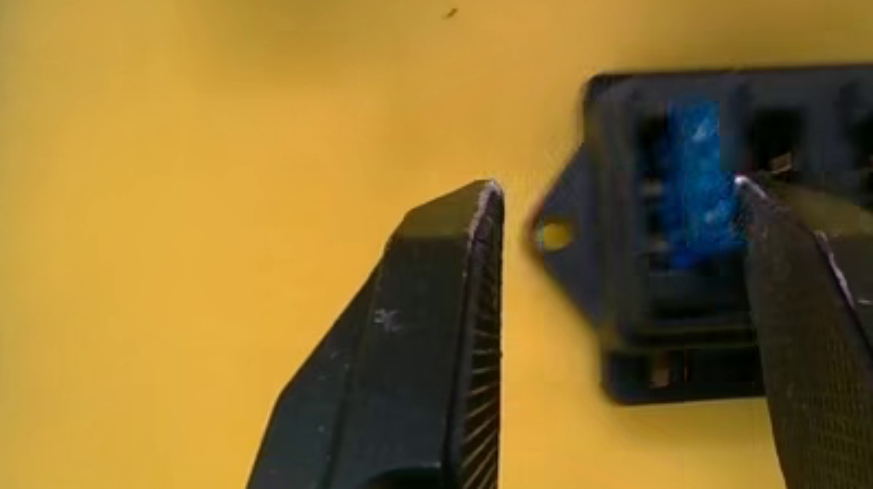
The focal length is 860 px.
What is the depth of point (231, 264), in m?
0.132
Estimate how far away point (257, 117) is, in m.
0.139
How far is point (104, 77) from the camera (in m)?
0.140
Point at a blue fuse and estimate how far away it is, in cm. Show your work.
Pixel: (703, 207)
Opposite edges: (689, 104), (705, 256)
Span in the image = √((705 − 689)² + (256 − 104)²) = 153 px
Real span ≈ 2.1 cm
Distance = focal length × real span ÷ span in the image = 860 × 2.1 ÷ 153 = 11.8 cm
